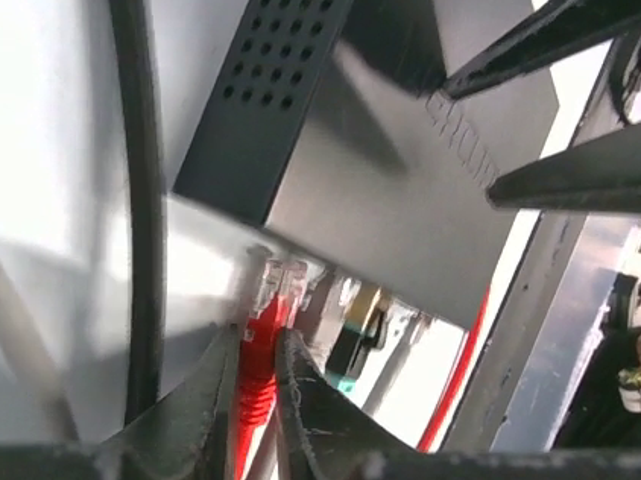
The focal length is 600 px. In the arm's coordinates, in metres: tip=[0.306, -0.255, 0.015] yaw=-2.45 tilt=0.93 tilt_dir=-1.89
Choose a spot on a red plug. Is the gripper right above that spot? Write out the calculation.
Red plug: at (258, 339)
Going straight down, the gripper lands at: (255, 345)
Gap right in the picture ≈ 0.000 m
Gap up in the picture ≈ 0.003 m
Picture right, in the arm's axes = (cos(yaw), sin(yaw)) = (cos(-2.45), sin(-2.45)) = (-0.770, -0.638)
Picture up, in the arm's axes = (-sin(yaw), cos(yaw)) = (0.638, -0.770)
Move = gap right * picture right + gap up * picture up = 0.000 * (-0.770, -0.638) + 0.003 * (0.638, -0.770) = (0.002, -0.002) m
Target = tip + move = (0.306, -0.255) + (0.002, -0.002) = (0.308, -0.257) m
Distance to move = sqrt(0.002^2 + (-0.002)^2) = 0.003 m
Lined up (within 0.02 m)? 0.003 < 0.02, so yes
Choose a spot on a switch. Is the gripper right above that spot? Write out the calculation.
Switch: at (380, 164)
Going straight down, the gripper lands at: (255, 345)
Gap right in the picture ≈ 0.028 m
Gap up in the picture ≈ 0.043 m
Picture right, in the arm's axes = (cos(yaw), sin(yaw)) = (cos(-2.45), sin(-2.45)) = (-0.770, -0.638)
Picture up, in the arm's axes = (-sin(yaw), cos(yaw)) = (0.638, -0.770)
Move = gap right * picture right + gap up * picture up = 0.028 * (-0.770, -0.638) + 0.043 * (0.638, -0.770) = (0.006, -0.051) m
Target = tip + move = (0.306, -0.255) + (0.006, -0.051) = (0.312, -0.306) m
Distance to move = sqrt(0.006^2 + (-0.051)^2) = 0.051 m
Lined up (within 0.02 m)? 0.051 >= 0.02, so no
